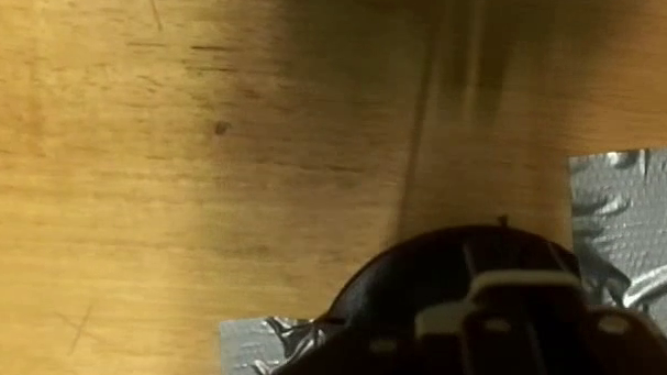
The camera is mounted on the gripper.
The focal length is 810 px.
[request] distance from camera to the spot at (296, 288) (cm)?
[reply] 26.2
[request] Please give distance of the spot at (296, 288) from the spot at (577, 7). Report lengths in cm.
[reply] 12.3
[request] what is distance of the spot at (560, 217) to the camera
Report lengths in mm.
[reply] 253
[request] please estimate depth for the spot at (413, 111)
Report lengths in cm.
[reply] 24.2
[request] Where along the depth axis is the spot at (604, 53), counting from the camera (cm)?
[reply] 23.5
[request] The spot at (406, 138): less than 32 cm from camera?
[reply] Yes
